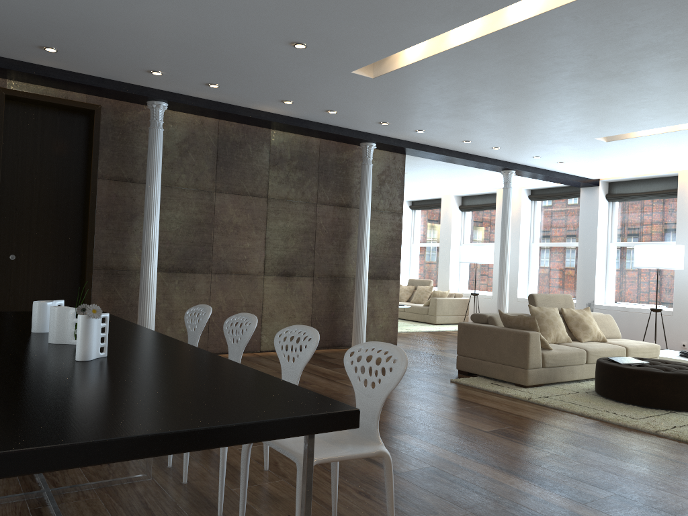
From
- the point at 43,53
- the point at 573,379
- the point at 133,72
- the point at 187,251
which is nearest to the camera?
the point at 43,53

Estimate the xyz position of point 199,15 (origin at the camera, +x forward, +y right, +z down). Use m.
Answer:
(4.47, -1.09, -1.82)

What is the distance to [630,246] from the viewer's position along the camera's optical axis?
35.9 feet

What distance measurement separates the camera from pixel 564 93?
5968mm

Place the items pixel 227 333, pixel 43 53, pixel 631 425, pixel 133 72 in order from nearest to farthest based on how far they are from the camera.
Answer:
pixel 227 333 < pixel 631 425 < pixel 43 53 < pixel 133 72

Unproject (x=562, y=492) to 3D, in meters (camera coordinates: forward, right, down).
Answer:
(3.23, 1.18, 1.27)

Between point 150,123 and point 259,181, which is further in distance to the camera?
point 259,181

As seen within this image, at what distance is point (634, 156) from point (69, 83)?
7.66 meters

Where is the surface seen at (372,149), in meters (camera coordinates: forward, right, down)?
(8.32, 0.40, -1.52)

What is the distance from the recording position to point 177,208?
7066 mm

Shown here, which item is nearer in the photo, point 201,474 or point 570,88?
point 201,474

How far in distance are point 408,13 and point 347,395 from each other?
323 cm

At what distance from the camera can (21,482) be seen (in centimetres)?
300

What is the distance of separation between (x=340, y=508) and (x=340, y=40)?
3.56 metres

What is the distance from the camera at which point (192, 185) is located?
7162 millimetres

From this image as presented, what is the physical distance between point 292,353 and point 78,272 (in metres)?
4.45

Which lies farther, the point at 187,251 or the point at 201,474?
the point at 187,251

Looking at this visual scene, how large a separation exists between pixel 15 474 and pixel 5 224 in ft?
19.0

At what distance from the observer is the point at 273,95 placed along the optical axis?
21.4 ft

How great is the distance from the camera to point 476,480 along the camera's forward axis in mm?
3352

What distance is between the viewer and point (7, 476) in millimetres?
1292

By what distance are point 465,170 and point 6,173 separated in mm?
7313

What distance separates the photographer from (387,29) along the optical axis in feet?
15.0
